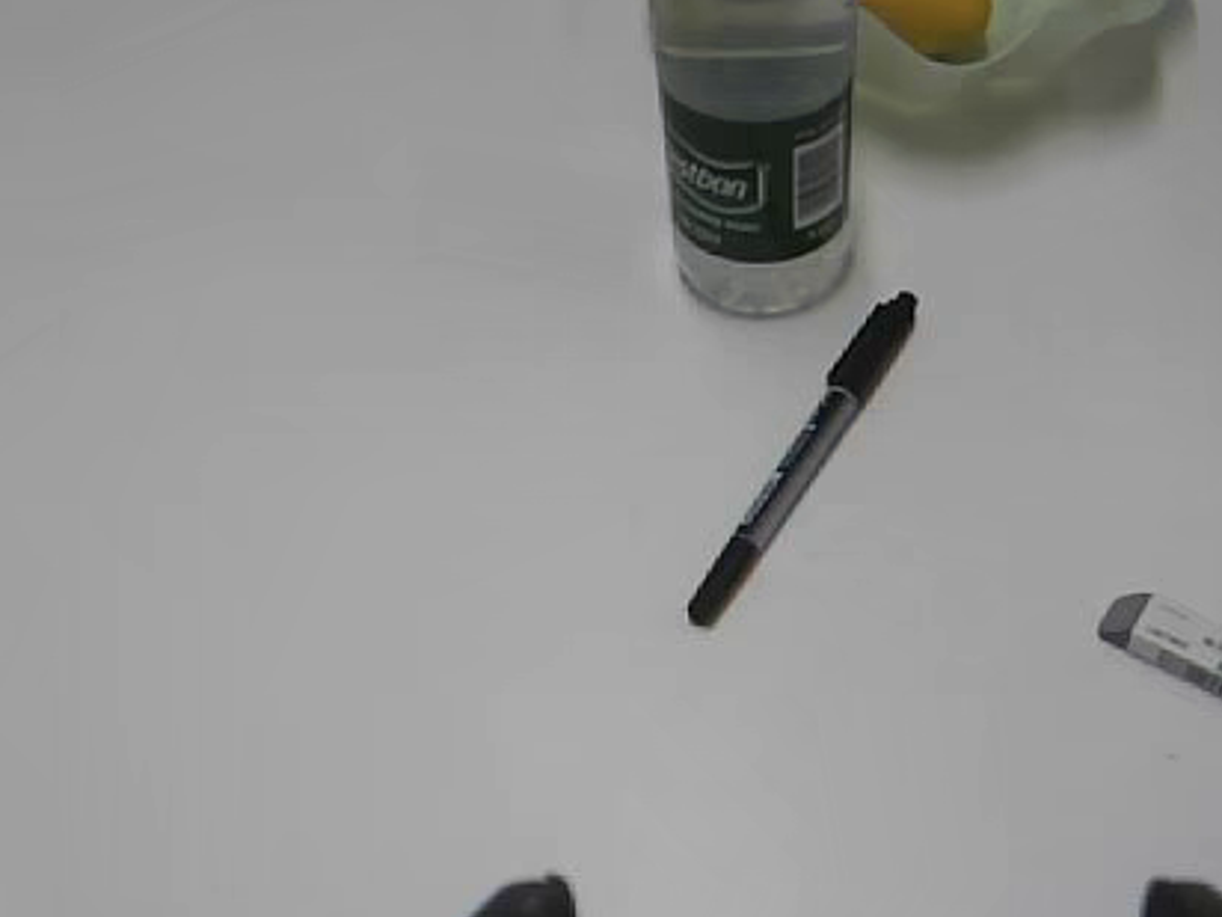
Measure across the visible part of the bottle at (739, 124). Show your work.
True size ≈ 5.4 cm
Endpoints: (665, 124), (849, 124)
Apparent size = 849 - 665 = 184 px
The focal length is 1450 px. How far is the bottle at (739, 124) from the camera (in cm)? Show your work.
Depth = focal length * true size / apparent size = 1450 * 5.4 / 184 = 42.6 cm
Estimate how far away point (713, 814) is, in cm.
37.5
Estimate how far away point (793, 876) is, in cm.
36.5
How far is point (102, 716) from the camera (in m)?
0.39
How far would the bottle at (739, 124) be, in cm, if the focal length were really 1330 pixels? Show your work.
Depth = focal length * true size / apparent size = 1330 * 5.4 / 184 = 39.0 cm
